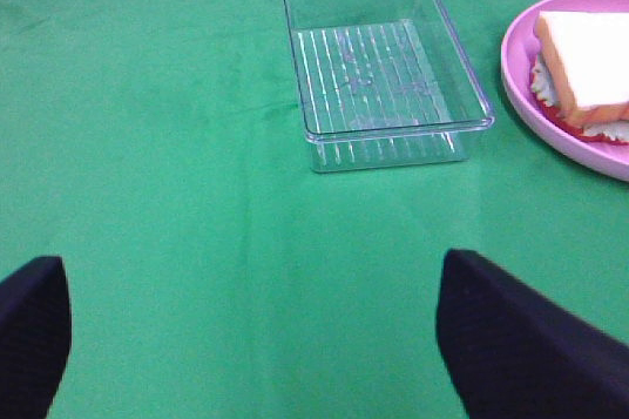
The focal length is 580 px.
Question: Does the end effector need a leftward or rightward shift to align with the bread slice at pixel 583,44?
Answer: right

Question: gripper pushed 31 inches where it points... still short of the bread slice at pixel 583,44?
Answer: no

